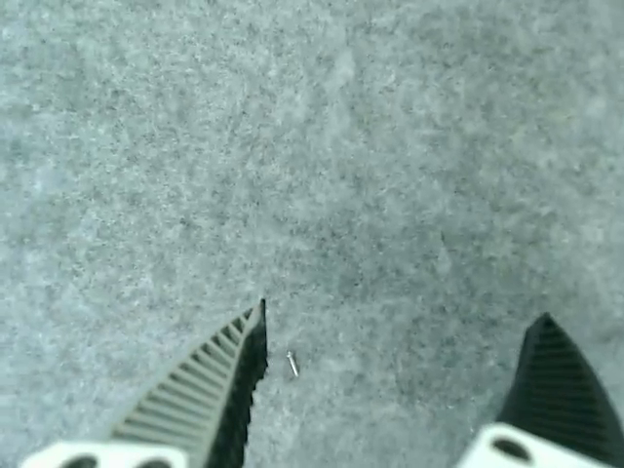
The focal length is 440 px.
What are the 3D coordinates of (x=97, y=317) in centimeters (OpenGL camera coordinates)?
(-7.7, -3.0, -16.0)

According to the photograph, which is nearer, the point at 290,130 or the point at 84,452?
the point at 84,452

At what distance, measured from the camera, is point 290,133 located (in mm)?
162

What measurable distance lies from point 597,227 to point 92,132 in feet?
0.627

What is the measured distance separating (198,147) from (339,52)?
0.063 m

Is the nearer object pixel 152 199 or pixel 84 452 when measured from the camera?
pixel 84 452

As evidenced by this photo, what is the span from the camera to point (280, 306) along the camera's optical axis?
163 mm

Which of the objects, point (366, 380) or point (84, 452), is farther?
point (366, 380)

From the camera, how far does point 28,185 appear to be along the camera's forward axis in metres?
0.159

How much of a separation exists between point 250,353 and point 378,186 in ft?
0.276

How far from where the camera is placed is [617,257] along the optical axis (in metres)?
0.168

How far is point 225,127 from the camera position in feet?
0.529

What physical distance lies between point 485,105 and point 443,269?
0.208ft

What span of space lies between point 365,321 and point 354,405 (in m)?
0.031

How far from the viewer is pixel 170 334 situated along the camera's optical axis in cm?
16.1

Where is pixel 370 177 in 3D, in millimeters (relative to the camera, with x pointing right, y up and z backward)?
(22, 21, -164)

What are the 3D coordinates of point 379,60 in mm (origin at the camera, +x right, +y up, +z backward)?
(26, 64, -163)

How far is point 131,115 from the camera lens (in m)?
0.160

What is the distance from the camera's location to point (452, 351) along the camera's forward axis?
166 millimetres

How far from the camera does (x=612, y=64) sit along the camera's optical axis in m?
0.168

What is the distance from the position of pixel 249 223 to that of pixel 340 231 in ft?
0.112
